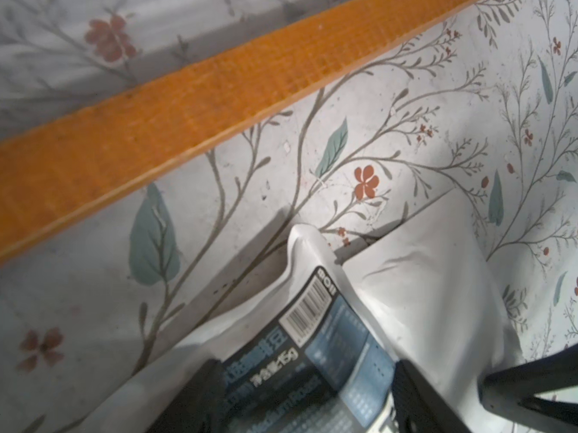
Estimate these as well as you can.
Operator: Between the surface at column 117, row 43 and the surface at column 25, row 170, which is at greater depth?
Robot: The surface at column 117, row 43 is the farther one.
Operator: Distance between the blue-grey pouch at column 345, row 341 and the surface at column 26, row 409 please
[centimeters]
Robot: Around 9.6 centimeters.
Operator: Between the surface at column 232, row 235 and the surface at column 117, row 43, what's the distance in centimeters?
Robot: 6.7 centimeters
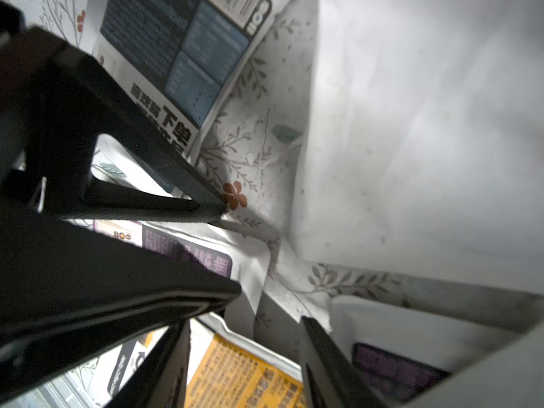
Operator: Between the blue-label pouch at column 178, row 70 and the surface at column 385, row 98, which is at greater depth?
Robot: The blue-label pouch at column 178, row 70 is the farther one.
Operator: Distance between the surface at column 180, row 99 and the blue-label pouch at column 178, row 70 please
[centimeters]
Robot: Around 1.3 centimeters.
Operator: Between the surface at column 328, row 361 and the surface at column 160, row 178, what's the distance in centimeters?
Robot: 11.1 centimeters
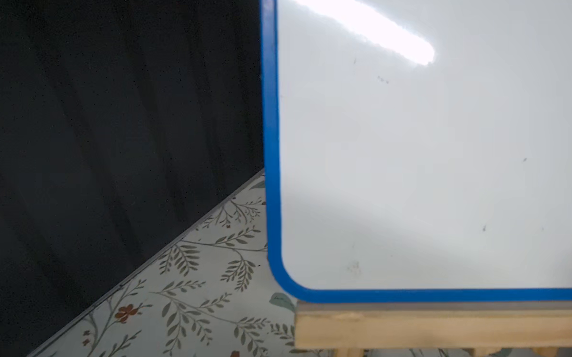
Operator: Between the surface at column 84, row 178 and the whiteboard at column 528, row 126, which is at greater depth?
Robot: The surface at column 84, row 178 is the farther one.
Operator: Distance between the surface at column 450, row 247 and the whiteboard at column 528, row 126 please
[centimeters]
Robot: Around 5.4 centimeters.
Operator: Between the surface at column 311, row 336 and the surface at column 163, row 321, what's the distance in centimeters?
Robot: 14.4 centimeters
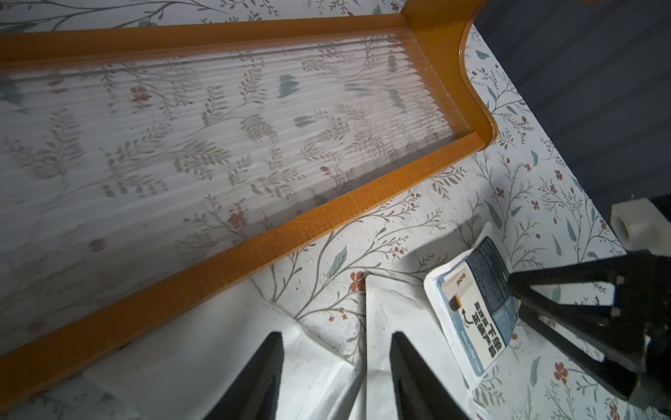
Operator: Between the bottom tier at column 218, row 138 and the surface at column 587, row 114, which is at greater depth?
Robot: The surface at column 587, row 114 is the farther one.
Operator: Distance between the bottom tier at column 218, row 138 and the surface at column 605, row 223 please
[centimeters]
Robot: Around 53.4 centimeters.
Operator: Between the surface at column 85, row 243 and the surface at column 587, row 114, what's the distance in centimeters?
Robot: 63.1 centimeters
